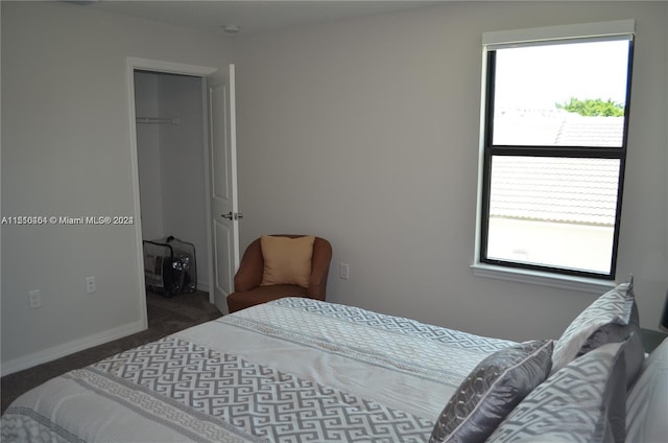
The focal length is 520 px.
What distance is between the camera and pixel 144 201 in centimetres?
521

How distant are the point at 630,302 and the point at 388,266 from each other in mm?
2265

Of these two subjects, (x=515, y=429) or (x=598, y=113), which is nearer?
(x=515, y=429)

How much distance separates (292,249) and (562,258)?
1826 mm

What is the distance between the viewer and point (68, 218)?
347 cm

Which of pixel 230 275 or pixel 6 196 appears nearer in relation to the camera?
pixel 6 196

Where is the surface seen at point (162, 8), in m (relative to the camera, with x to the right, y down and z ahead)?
(-1.16, -1.43, 3.48)

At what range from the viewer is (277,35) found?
13.4 feet

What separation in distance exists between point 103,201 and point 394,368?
2.67m

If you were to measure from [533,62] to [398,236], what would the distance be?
1.42 m

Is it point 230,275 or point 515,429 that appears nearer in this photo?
point 515,429

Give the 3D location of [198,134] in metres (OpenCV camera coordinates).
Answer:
(-1.27, -0.82, 4.83)

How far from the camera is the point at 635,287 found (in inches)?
114

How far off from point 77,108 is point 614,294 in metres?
3.33

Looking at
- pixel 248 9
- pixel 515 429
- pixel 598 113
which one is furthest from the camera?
pixel 248 9

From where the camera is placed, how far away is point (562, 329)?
315cm

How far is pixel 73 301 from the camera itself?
140 inches

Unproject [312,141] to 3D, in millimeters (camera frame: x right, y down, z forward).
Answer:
(-166, -620, 4012)

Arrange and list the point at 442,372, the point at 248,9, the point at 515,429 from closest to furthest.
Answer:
the point at 515,429 → the point at 442,372 → the point at 248,9

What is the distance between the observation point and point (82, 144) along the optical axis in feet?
11.5

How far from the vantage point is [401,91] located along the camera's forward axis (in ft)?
11.6

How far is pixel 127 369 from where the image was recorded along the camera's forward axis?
185cm

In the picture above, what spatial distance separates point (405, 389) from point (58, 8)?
10.4ft
